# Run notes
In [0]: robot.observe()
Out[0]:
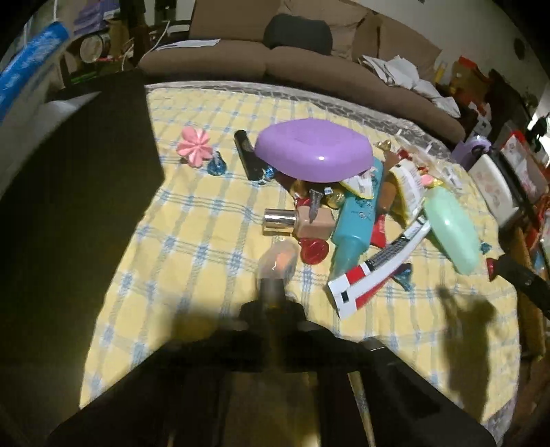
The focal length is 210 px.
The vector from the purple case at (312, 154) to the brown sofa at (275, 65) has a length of 800 mm.
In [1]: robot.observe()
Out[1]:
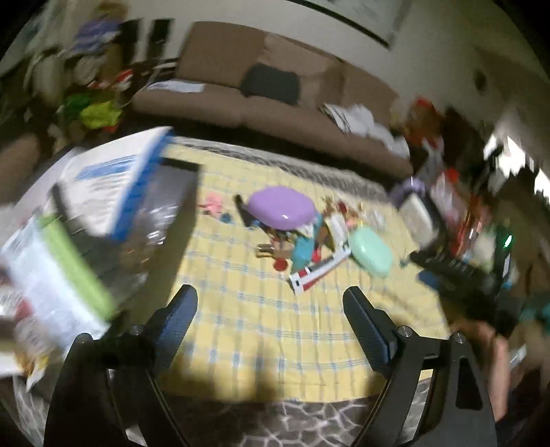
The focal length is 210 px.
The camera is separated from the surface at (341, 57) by 1256 mm.
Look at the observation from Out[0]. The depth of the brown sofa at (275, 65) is 696 mm.
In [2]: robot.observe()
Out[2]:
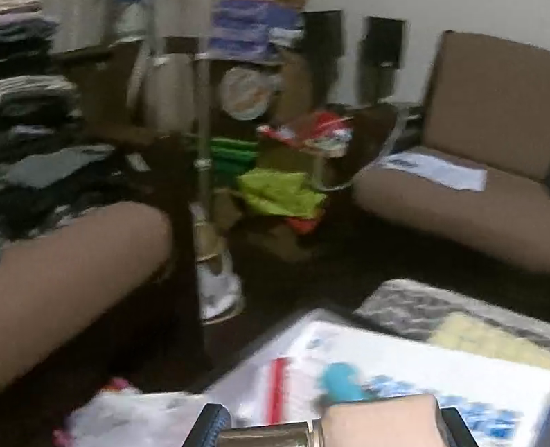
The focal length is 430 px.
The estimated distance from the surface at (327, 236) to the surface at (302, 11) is 1164 mm.
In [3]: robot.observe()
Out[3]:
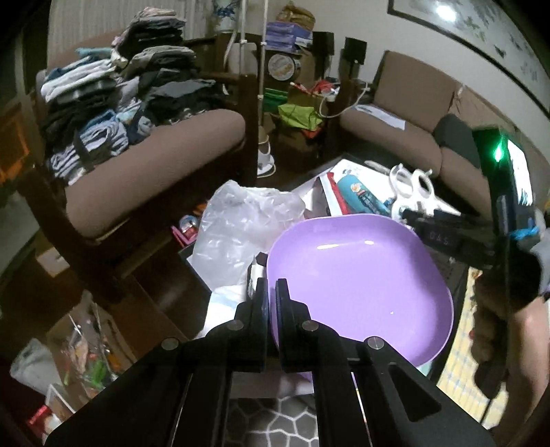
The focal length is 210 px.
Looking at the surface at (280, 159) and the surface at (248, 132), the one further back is the surface at (280, 159).
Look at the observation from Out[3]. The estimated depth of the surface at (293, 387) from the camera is 115 mm.
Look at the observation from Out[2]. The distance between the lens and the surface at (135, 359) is 884 mm.
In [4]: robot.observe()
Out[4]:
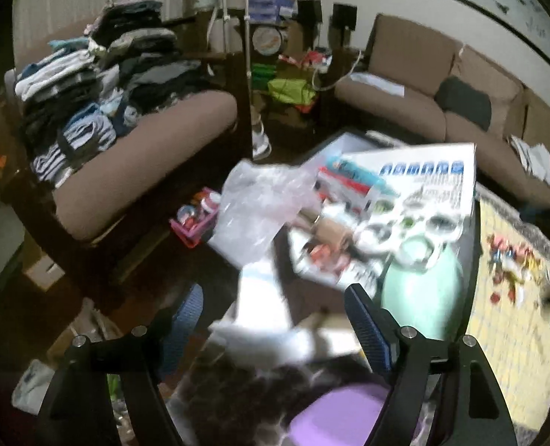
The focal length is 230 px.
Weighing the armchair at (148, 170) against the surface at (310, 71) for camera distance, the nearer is the armchair at (148, 170).
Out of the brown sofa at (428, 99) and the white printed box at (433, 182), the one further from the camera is the brown sofa.
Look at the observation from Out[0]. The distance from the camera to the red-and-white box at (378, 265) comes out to 155 mm.
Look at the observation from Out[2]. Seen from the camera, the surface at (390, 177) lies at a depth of 1192 mm.
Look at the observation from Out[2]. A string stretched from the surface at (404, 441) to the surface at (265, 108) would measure 1716 mm.
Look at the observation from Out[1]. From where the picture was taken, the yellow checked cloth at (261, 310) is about 281 mm away.
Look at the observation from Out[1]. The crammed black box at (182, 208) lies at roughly 223 mm from the camera.
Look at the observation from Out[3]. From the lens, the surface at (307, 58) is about 1247 mm away.
